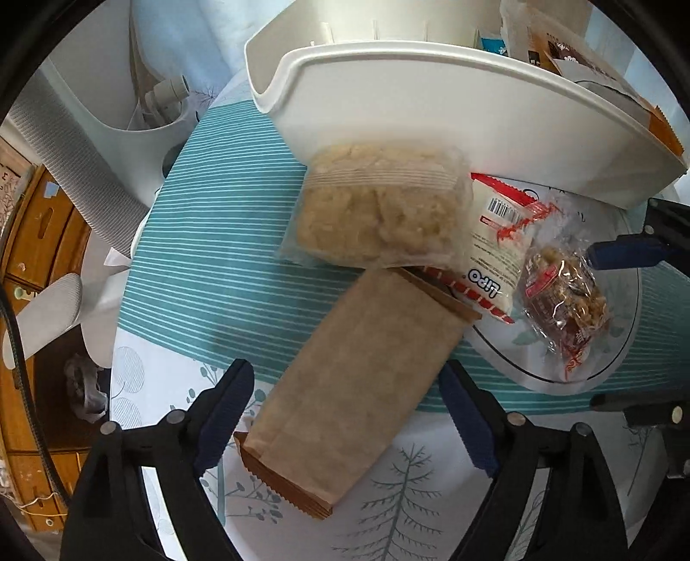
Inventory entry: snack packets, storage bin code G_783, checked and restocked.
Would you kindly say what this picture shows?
The picture shows a gripper above a table with several wrapped packets in front of a white plastic bin.

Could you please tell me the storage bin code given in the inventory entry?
G_783

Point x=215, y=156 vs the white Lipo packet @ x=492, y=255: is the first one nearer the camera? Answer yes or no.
No

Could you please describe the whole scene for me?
Several packaged items lie on a table covered with a teal striped and white plant-patterned cloth, with a white plastic bin behind them. Dark gripper fingers reach in from the bottom and right edges. Wooden drawers and pale grey furniture can be seen on the left.

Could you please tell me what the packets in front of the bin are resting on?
A patterned tablecloth

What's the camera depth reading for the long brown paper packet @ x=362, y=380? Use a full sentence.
Seen from the camera, the long brown paper packet @ x=362, y=380 lies at a depth of 3.8 in.

